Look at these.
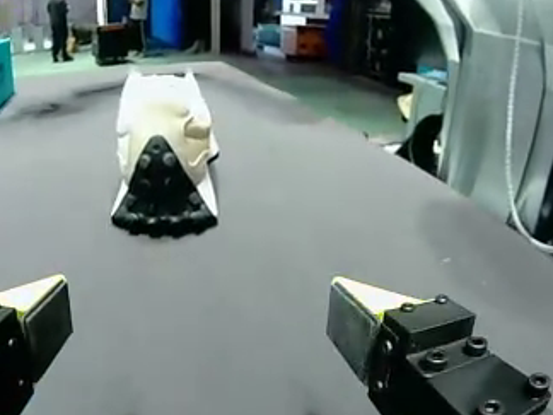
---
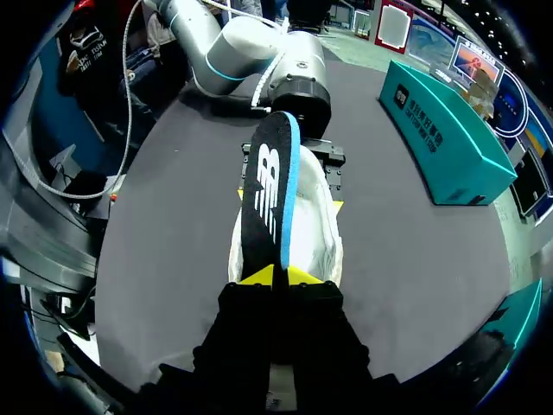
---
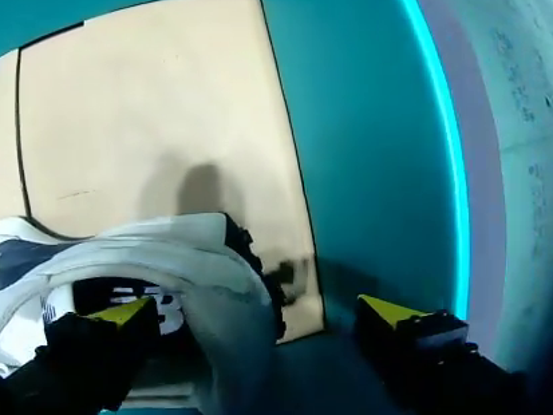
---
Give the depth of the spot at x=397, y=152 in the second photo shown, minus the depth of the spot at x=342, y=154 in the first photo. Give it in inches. -6.4
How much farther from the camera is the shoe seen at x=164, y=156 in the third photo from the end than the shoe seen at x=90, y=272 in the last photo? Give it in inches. 6.6
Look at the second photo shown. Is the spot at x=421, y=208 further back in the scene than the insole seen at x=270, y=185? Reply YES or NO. YES.
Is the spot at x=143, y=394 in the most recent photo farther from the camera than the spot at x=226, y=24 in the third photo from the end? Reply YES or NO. NO.
